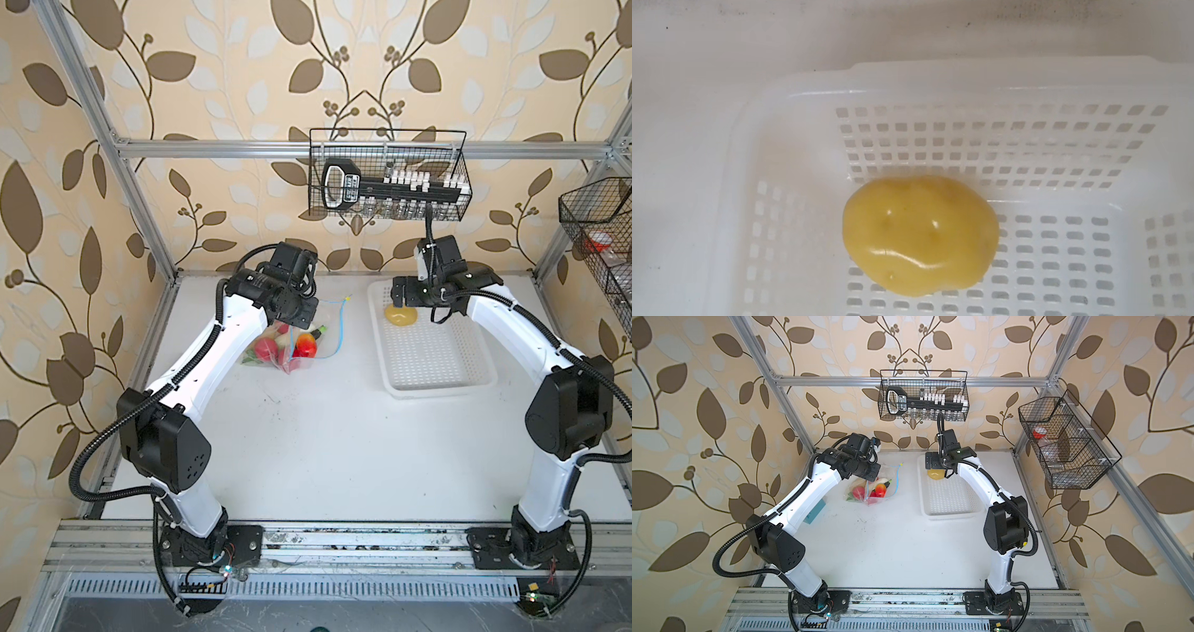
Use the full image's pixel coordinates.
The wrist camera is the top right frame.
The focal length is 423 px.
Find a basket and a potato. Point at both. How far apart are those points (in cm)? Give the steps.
Basket: at (995, 72), depth ≈ 20.3 cm
Potato: at (921, 235), depth ≈ 23.9 cm
Difference in the image plane ≈ 8.3 cm
Depth difference = 23.9 - 20.3 = 3.6 cm
Total distance = √(difference in the image plane² + depth difference²) = √(8.3² + 3.6²) = 9.0 cm
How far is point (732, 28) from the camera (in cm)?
36.0
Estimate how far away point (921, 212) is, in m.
0.242
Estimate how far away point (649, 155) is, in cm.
34.2
